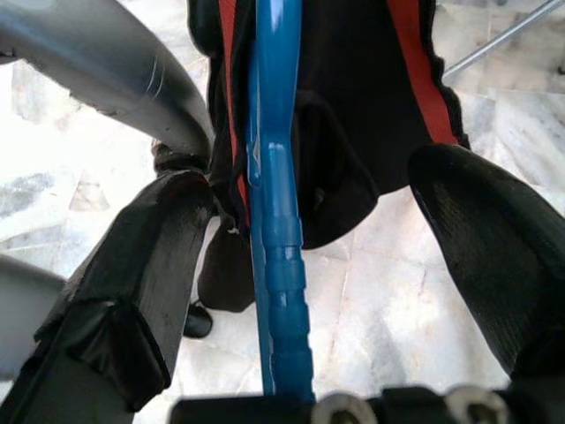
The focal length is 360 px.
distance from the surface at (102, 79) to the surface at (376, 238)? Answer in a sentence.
It comes to 70.5 cm.

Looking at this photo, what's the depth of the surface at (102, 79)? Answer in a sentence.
That's 30.0 cm.

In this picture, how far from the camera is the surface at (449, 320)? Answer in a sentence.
I'd say 80.4 cm.

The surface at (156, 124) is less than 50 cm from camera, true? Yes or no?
yes

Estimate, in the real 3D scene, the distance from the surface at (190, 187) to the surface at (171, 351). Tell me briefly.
About 4.2 cm apart.

